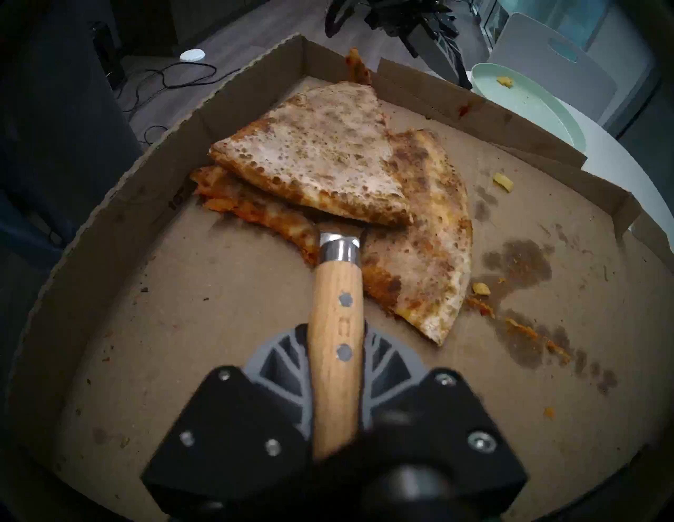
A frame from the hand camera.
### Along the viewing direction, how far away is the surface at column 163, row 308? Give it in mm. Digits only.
142

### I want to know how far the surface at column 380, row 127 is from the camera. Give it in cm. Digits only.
19.2

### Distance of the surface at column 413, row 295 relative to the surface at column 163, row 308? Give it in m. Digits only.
0.148

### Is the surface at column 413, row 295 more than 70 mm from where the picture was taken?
yes

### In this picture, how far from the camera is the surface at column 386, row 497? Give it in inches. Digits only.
1.5

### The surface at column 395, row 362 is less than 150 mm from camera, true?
yes

